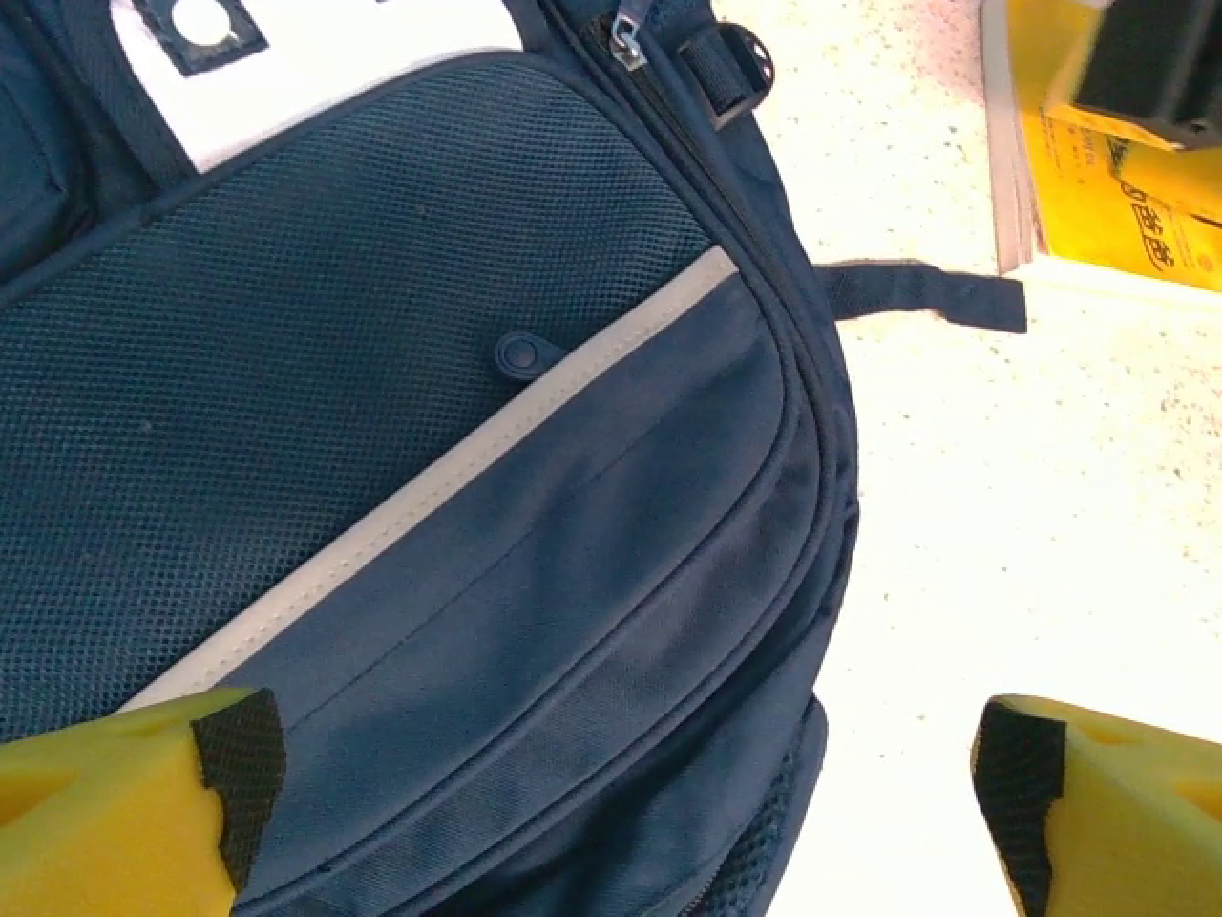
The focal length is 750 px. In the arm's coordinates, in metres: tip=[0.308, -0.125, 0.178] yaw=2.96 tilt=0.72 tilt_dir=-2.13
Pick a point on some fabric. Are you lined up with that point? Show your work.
Fabric: pixel (384, 381)
Spot straight below the gripper: (507, 666)
Error right in the image ~ -0.032 m
Error up in the image ~ 0.068 m
Image right, in the arm's axes = (cos(yaw), sin(yaw)) = (cos(2.96), sin(2.96)) = (-0.984, 0.181)
Image up, in the arm's axes = (-sin(yaw), cos(yaw)) = (-0.181, -0.984)
Move = error right * image right + error up * image up = -0.032 * (-0.984, 0.181) + 0.068 * (-0.181, -0.984) = (0.019, -0.073) m
New position = tip + move = (0.308, -0.125) + (0.019, -0.073) = (0.327, -0.198) m
Distance to move = sqrt(0.019**2 + (-0.073)**2) = 0.075 m
Lined up (within 0.02 m)? 0.075 >= 0.02, so no
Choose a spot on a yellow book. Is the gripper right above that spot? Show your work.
Yellow book: pixel (1123, 190)
Spot straight below the gripper: (507, 666)
Error right in the image ~ 0.284 m
Error up in the image ~ 0.200 m
Image right, in the arm's axes = (cos(yaw), sin(yaw)) = (cos(2.96), sin(2.96)) = (-0.984, 0.181)
Image up, in the arm's axes = (-sin(yaw), cos(yaw)) = (-0.181, -0.984)
Move = error right * image right + error up * image up = 0.284 * (-0.984, 0.181) + 0.200 * (-0.181, -0.984) = (-0.316, -0.145) m
New position = tip + move = (0.308, -0.125) + (-0.316, -0.145) = (-0.008, -0.270) m
Distance to move = sqrt((-0.316)**2 + (-0.145)**2) = 0.348 m
Lined up (within 0.02 m)? 0.348 >= 0.02, so no
